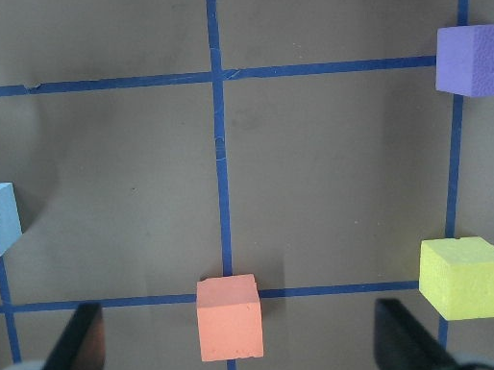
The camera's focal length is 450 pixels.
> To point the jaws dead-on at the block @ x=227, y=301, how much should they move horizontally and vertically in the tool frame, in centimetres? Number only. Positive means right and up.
1.1, -11.8
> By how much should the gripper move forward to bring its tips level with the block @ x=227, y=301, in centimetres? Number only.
26.1
